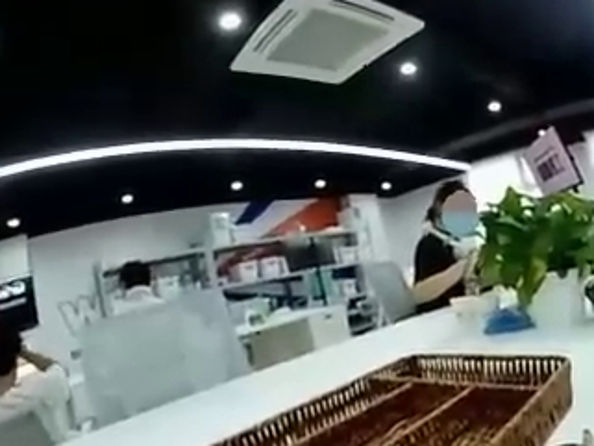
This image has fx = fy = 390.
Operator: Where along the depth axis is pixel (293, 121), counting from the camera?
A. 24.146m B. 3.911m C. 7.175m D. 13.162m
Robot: B. 3.911m
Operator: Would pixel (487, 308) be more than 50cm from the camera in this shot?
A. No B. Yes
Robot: B. Yes
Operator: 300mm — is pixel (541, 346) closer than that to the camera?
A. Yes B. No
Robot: B. No
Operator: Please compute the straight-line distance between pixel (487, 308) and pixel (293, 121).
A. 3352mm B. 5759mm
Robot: A. 3352mm
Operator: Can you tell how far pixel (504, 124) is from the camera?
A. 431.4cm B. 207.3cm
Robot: A. 431.4cm
